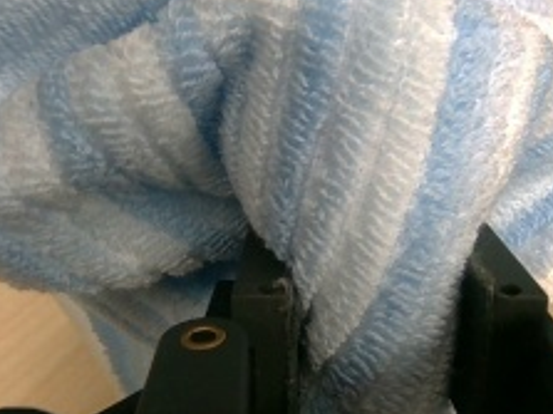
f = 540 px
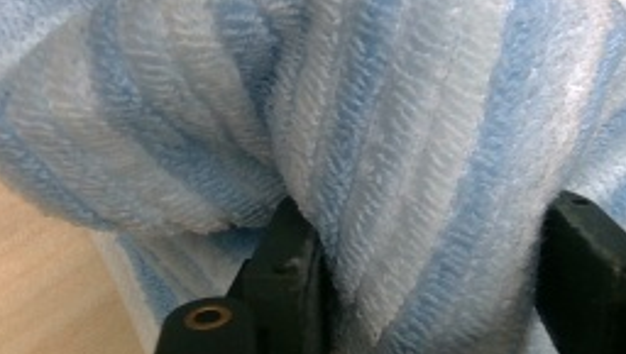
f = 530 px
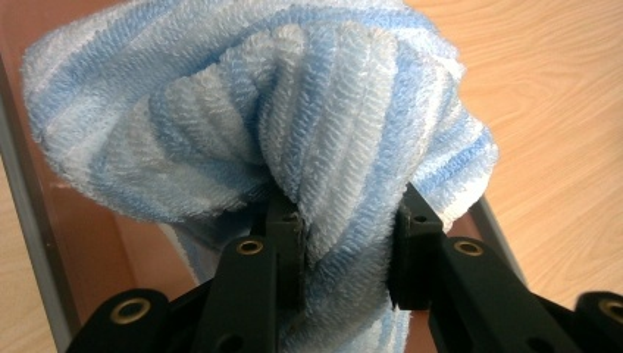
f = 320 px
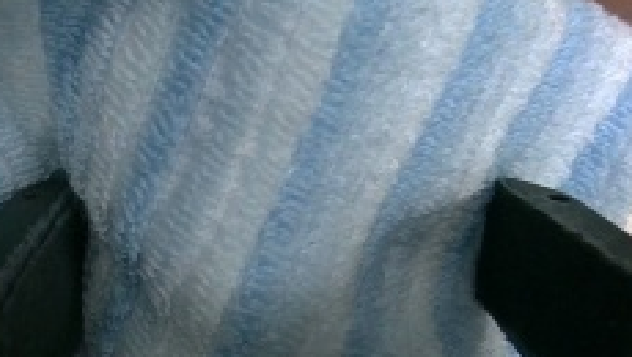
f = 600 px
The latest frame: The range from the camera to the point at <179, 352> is 8.7 cm.
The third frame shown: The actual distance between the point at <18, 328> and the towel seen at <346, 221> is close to 20.7 cm.
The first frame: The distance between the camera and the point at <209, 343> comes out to 7.0 cm.
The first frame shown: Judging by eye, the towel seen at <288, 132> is 7.9 cm from the camera.
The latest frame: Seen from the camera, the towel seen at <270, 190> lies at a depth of 8.5 cm.
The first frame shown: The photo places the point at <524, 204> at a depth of 9.6 cm.
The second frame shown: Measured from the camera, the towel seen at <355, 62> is 8.1 cm away.
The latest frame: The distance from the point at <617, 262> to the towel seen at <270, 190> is 4.3 cm.
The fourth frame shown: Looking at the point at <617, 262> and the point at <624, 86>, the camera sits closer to the point at <617, 262>.
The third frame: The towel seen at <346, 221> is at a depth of 7.9 cm.
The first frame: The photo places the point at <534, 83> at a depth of 8.0 cm.
